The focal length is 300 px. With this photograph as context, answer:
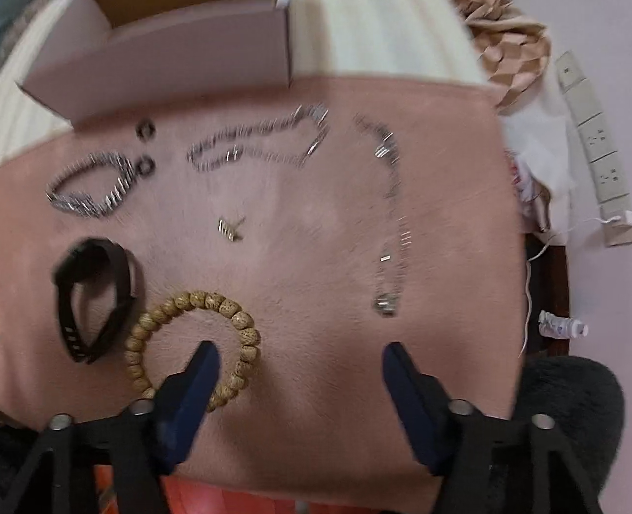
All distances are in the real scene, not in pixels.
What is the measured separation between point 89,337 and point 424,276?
0.209 meters

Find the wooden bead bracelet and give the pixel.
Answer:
(195, 323)

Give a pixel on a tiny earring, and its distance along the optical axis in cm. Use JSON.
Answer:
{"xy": [232, 228], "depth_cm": 16.0}

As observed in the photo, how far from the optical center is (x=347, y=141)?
0.169 metres

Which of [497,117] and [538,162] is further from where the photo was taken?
[538,162]

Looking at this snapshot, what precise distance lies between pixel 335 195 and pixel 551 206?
513mm

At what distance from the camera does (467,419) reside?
0.218 feet

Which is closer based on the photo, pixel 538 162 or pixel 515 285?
pixel 515 285

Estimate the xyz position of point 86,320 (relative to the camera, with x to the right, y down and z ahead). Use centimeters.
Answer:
(-14.7, 3.9, 14.9)

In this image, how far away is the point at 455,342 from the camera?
158 mm

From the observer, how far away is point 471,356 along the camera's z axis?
0.158 meters

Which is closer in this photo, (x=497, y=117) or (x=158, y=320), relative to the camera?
(x=158, y=320)

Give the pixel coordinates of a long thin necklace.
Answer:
(391, 210)

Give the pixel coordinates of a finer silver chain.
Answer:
(264, 141)

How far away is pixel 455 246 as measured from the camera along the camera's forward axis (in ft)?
0.540

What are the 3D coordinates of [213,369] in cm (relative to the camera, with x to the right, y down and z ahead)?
(-3.8, 4.1, 10.2)

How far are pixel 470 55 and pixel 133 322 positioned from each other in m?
0.316

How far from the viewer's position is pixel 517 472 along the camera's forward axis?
0.055m

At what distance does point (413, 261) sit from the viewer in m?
0.162

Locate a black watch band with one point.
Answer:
(94,298)

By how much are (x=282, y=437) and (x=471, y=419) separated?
0.116m

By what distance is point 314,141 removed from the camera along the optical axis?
0.552ft
